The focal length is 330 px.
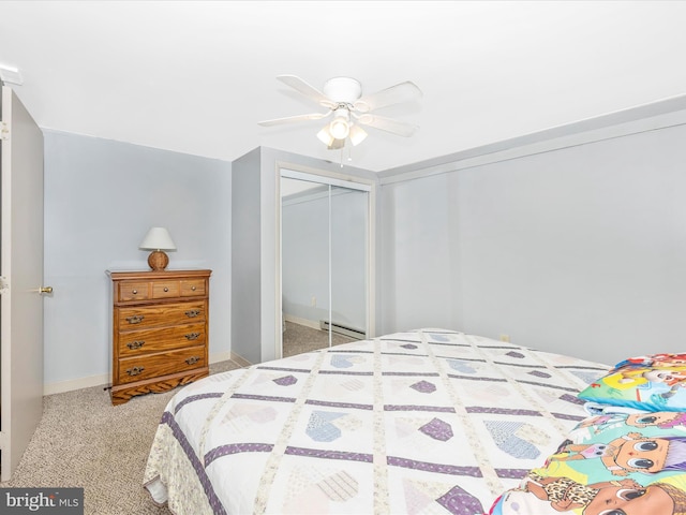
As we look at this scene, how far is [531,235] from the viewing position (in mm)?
3014

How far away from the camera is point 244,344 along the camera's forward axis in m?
3.54

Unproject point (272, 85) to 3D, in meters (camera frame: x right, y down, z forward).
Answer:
(-0.45, -1.10, 2.08)

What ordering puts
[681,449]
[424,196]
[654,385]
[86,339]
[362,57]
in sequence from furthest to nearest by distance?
[424,196] > [86,339] > [362,57] > [654,385] > [681,449]

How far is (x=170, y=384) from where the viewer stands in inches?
117

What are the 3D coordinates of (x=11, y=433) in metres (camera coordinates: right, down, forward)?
(-1.87, 0.99, 1.84)

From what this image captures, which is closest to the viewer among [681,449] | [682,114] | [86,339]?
[681,449]

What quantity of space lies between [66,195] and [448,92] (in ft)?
10.8

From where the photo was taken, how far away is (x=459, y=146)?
10.7 ft

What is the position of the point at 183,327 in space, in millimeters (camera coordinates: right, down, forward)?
(-1505, 664, 3090)

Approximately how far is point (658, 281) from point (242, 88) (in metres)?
3.22

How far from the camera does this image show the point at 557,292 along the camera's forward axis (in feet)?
9.36

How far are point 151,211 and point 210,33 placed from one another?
2.24 meters

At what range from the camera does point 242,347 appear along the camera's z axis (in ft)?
11.8

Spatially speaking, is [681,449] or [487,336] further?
[487,336]

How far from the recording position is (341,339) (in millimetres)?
3908

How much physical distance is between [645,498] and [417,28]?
182 centimetres

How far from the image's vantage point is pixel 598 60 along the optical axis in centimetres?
181

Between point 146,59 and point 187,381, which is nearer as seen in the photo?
point 146,59

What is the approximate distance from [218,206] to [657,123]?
13.1 ft

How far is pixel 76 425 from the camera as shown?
2389 millimetres

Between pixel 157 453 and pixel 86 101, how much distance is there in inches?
94.5
